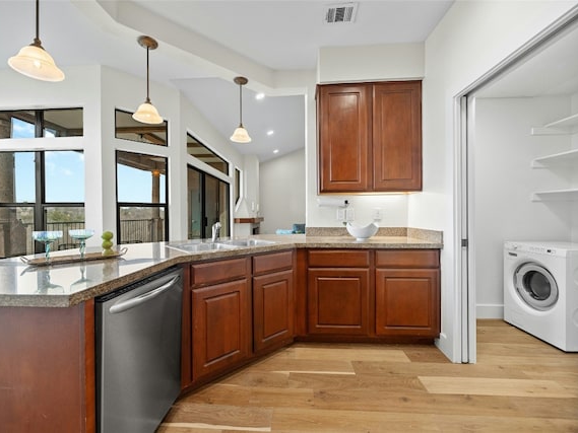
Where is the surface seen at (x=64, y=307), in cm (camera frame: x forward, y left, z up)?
(104, 78, -32)

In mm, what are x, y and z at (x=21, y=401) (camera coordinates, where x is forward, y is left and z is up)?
(1041, 931, -643)

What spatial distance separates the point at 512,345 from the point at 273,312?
208cm

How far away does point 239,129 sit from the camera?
3.49m

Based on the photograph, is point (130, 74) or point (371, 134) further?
point (130, 74)

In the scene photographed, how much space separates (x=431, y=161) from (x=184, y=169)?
3189 mm

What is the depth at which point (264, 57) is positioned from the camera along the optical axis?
308 cm

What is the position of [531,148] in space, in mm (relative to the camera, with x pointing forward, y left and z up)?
(3302, -2564, 720)

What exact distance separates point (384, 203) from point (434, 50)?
4.74ft

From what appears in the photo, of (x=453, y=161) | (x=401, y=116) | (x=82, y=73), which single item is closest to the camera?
(x=453, y=161)

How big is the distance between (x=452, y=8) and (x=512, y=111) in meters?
1.55

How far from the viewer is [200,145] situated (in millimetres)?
5379

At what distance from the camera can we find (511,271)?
124 inches

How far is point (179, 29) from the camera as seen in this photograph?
8.47 ft

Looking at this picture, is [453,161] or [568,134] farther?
[568,134]

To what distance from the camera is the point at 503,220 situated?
335 centimetres

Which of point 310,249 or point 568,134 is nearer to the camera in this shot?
point 310,249

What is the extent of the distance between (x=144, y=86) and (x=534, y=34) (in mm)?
3888

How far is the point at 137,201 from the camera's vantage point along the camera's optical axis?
12.8 ft

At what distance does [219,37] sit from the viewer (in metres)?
2.73

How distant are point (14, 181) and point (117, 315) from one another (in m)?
3.82

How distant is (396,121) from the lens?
2882mm

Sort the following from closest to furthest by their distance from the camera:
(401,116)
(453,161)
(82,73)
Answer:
1. (453,161)
2. (401,116)
3. (82,73)
